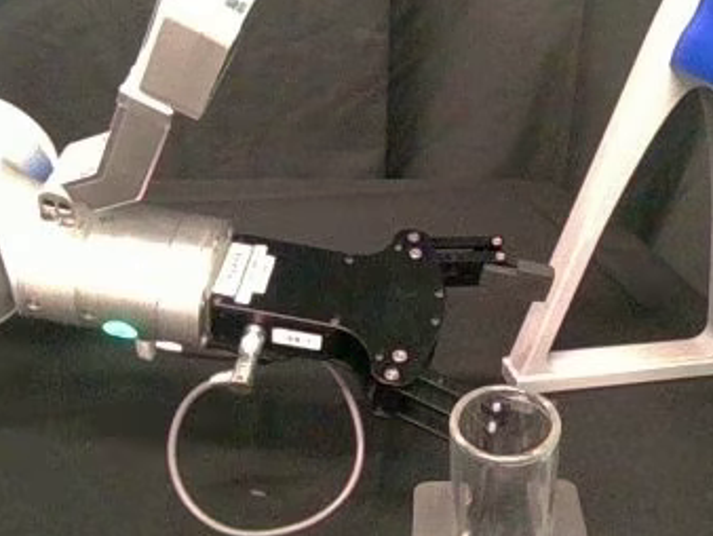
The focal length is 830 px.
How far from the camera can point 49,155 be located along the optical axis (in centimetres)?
40.7

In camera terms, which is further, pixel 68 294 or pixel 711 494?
pixel 711 494

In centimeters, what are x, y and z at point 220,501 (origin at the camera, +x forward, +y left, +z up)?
(41.8, 6.6, -11.4)

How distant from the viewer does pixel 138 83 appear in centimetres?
27.6

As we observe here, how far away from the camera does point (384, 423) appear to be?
477 mm

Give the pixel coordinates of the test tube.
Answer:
(503,467)

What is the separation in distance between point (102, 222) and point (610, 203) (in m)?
0.274

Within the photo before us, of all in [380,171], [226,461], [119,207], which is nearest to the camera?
[119,207]

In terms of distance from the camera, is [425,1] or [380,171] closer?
[425,1]

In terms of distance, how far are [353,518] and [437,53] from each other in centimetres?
50.8

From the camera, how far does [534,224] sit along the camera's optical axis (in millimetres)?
763

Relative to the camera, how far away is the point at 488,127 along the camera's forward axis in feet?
2.734

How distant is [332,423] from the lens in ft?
1.558

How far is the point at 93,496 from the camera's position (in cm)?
41.7

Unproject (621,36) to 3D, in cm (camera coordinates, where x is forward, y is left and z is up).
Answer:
(78.5, -25.9, 22.6)

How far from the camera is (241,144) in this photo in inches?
31.67

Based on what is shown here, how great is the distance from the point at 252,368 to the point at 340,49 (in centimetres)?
48.4

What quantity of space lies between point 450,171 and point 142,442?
1.616 ft
